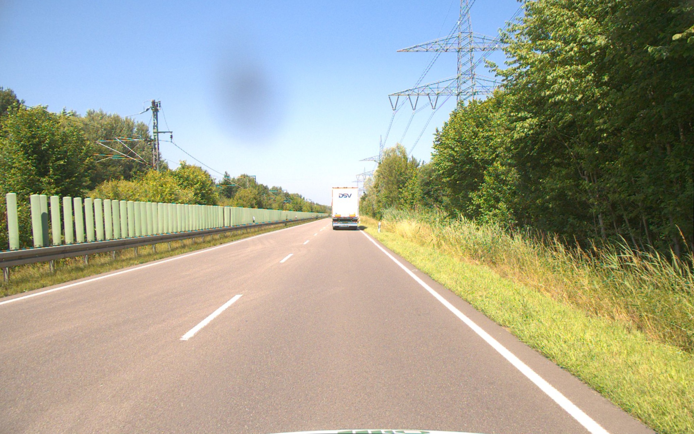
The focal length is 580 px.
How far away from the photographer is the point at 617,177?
13.5 m

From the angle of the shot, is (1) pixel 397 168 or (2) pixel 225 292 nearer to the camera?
(2) pixel 225 292

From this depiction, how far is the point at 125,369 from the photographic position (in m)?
5.78

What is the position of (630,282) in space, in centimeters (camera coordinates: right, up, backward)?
(386, -91, -812)

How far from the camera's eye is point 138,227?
68.8 feet

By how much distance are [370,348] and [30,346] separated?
399 centimetres

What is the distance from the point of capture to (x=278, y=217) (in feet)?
220

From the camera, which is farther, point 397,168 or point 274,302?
point 397,168

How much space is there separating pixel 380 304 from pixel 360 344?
3.13m

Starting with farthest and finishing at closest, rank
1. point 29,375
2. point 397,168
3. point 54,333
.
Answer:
point 397,168
point 54,333
point 29,375

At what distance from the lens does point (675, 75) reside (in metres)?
9.53

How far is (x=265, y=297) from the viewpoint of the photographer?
10.8 meters

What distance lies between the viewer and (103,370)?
18.8 feet

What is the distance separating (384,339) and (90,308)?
5.24 meters

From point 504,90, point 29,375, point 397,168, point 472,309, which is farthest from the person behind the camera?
point 397,168

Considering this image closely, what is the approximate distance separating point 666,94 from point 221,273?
1088 centimetres

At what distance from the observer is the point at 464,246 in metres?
20.3

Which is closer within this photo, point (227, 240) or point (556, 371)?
point (556, 371)

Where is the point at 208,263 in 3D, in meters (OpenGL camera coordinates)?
(-4.55, -1.51, -18.41)

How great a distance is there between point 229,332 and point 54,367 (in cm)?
229

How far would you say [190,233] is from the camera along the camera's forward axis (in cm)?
2645

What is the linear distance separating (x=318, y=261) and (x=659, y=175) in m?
10.4

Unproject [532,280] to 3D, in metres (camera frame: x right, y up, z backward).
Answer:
(3.84, -1.37, -12.45)
